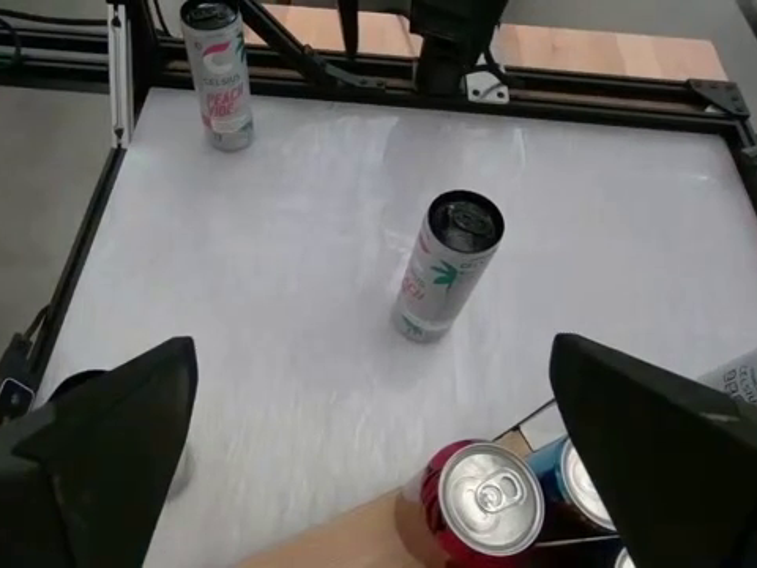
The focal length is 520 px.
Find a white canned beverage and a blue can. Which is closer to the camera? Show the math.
White canned beverage: pixel (461, 234), depth ≈ 35.6 cm
Blue can: pixel (576, 518), depth ≈ 25.5 cm
Compare the depths: 25.5 < 35.6
Closer: blue can
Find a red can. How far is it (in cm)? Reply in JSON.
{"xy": [472, 497], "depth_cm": 26.3}
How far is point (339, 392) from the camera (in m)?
0.46
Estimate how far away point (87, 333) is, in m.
0.48
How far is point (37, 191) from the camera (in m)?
1.59
